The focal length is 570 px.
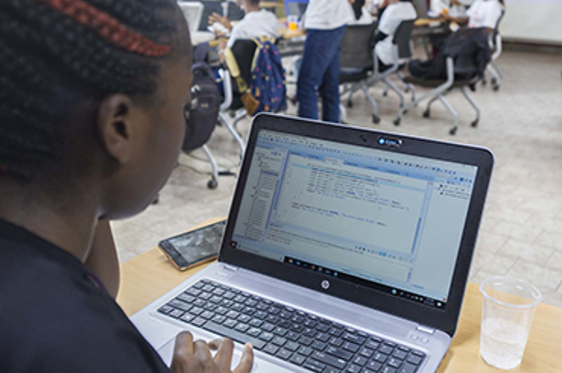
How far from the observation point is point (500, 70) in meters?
7.93

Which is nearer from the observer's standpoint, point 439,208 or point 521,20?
point 439,208

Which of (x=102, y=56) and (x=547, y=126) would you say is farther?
(x=547, y=126)

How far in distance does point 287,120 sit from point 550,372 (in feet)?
1.77

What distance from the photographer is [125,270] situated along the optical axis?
102cm

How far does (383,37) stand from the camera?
17.5 feet

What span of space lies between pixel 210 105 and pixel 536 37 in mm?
8505

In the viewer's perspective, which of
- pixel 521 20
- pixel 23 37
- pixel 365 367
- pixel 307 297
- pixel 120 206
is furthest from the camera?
pixel 521 20

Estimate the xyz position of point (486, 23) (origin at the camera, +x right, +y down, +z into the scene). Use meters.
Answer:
(2.07, -1.64, 5.72)

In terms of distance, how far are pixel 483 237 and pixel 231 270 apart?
2.14 m

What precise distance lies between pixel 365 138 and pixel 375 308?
0.86 feet

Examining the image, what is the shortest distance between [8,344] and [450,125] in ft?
15.8

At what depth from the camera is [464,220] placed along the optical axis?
2.70 ft

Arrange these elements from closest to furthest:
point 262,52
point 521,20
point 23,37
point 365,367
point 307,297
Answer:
point 23,37 < point 365,367 < point 307,297 < point 262,52 < point 521,20

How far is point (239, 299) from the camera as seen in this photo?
88cm

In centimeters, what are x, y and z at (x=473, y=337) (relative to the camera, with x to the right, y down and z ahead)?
(28, 22, 84)

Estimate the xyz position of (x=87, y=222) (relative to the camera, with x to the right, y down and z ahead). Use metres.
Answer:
(-0.19, 0.04, 0.57)

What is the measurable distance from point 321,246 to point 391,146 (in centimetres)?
19

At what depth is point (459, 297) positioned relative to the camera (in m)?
0.81

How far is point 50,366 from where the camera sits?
1.41 feet

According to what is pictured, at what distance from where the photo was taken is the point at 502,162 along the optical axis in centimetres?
398

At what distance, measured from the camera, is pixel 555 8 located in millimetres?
9467

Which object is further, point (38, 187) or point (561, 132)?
point (561, 132)
